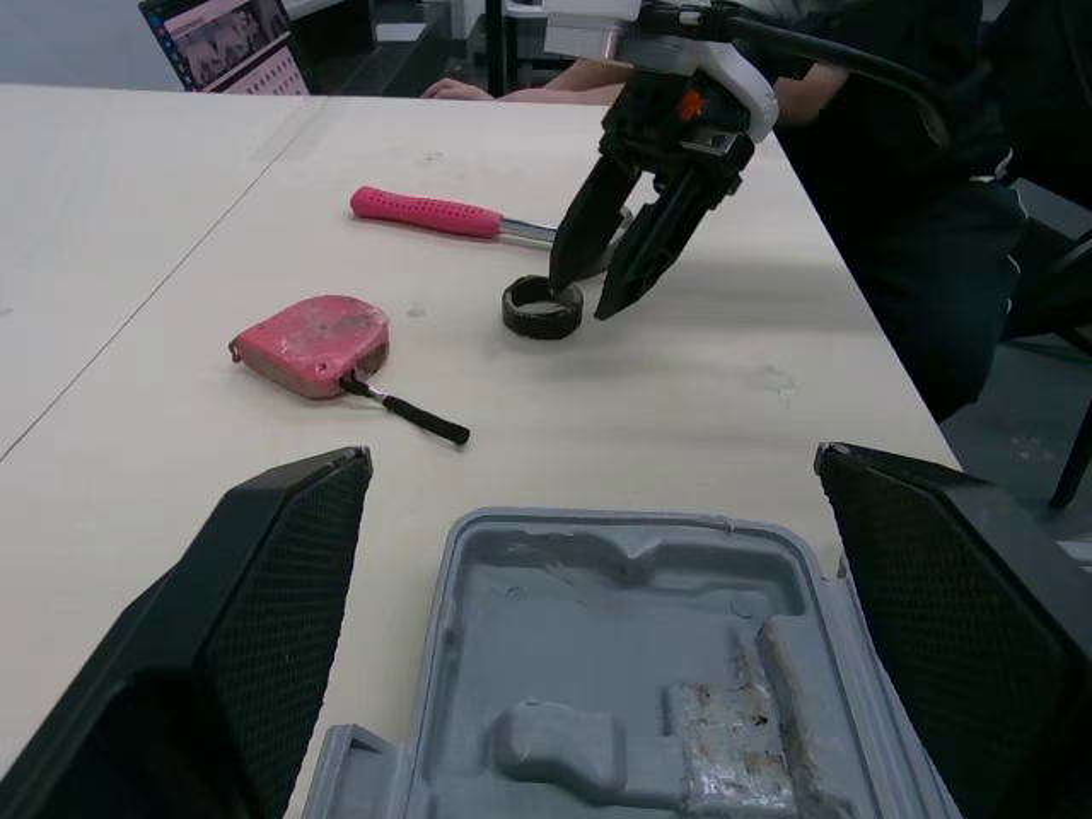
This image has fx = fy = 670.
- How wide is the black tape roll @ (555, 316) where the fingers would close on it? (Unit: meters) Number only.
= 0.041
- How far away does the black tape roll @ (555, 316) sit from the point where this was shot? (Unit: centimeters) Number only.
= 33.9
